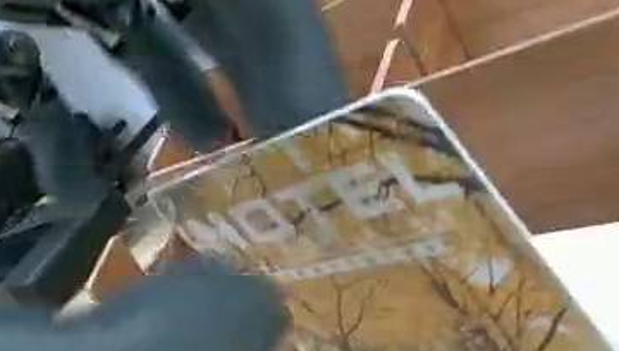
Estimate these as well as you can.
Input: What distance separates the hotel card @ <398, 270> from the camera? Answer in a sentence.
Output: The depth of the hotel card @ <398, 270> is 101 mm.
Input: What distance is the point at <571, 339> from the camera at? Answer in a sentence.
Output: Looking through the camera, the point at <571, 339> is about 98 mm away.
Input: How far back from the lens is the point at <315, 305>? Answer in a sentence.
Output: From the viewpoint of this photo, the point at <315, 305> is 114 mm away.
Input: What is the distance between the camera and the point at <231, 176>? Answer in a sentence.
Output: The point at <231, 176> sits 100 mm from the camera.
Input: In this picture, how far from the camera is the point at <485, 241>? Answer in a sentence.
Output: In camera coordinates, the point at <485, 241> has a depth of 92 mm.
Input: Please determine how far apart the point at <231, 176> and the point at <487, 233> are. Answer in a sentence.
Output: Measured in 3D, the distance from the point at <231, 176> to the point at <487, 233> is 33 mm.
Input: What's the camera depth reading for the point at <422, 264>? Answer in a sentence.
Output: The distance from the camera to the point at <422, 264> is 98 mm.
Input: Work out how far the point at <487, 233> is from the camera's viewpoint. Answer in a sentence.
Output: From the lens, the point at <487, 233> is about 91 mm away.
